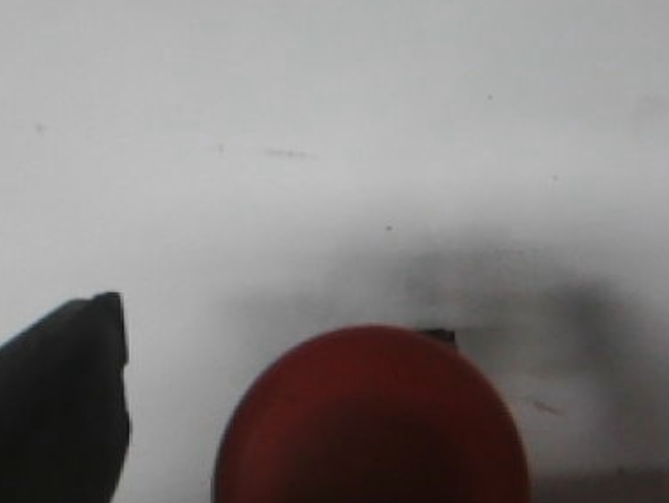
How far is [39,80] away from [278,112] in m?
0.049

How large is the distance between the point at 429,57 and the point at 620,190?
47mm

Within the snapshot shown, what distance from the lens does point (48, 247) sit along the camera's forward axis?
0.178 meters

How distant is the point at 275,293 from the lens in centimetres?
17.4

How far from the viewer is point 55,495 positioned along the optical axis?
0.102 m

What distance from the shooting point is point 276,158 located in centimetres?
17.7

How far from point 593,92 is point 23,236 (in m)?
0.118

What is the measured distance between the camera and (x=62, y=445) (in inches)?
4.05

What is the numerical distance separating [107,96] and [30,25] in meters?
0.022

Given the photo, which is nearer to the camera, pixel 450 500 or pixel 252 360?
pixel 450 500

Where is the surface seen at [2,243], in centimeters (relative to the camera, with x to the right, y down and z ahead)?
(-6.5, -0.2, 17.9)

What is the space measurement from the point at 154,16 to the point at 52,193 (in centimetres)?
4.2

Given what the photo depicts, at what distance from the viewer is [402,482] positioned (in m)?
0.094

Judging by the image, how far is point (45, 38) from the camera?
0.183 metres

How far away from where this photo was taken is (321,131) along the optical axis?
17.7 cm

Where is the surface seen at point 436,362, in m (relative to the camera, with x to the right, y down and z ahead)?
(0.011, 0.012, 0.098)

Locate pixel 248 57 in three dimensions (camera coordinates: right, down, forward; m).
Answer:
(-0.018, -0.040, 0.180)

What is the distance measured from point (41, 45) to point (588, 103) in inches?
4.47

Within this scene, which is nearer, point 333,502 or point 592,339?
point 333,502

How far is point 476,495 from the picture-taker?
0.308 ft

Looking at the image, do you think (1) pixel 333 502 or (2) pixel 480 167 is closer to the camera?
(1) pixel 333 502
